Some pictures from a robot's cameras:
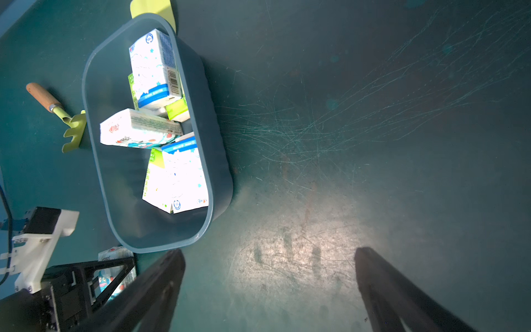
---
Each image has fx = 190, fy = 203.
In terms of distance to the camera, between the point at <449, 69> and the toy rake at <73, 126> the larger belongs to the toy rake at <73, 126>.
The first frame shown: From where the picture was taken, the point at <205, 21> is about two hundred fifty-eight millimetres away.
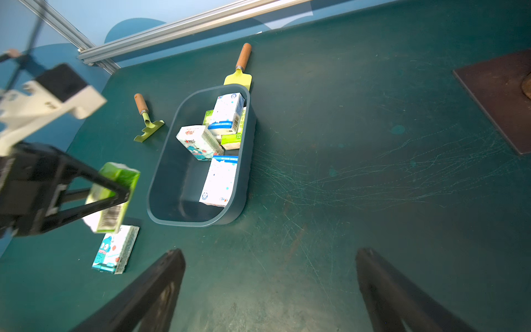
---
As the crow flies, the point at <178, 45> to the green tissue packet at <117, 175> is five hundred seventeen millimetres.
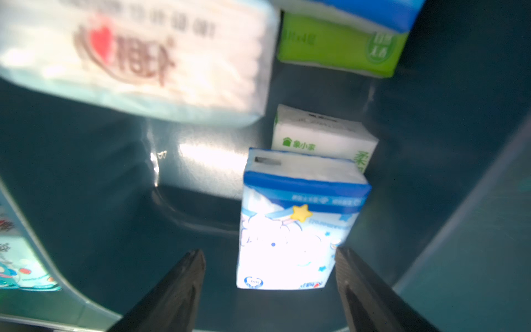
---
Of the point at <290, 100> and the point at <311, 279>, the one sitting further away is the point at <290, 100>.
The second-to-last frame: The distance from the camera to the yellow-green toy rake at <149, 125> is four hundred eighty-three millimetres.
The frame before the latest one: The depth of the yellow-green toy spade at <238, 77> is four hundred forty-nine millimetres.
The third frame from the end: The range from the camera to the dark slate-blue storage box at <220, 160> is two hundred twenty-one millimetres.
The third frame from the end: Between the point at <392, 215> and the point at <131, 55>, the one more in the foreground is the point at <392, 215>.
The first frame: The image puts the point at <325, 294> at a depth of two hundred fifteen millimetres.
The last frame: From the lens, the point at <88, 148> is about eighty-seven millimetres away.
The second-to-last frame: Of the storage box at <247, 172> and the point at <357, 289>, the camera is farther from the storage box at <247, 172>.
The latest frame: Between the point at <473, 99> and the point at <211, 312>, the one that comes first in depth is the point at <473, 99>.
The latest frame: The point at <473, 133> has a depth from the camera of sixty-five millimetres.
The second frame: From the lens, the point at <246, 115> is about three hundred twenty-one millimetres away.
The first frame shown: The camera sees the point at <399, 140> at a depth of one hundred eighty-eight millimetres.
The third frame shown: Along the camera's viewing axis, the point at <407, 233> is eighty-five millimetres out.
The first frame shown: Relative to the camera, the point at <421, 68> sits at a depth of one hundred eighty-one millimetres.
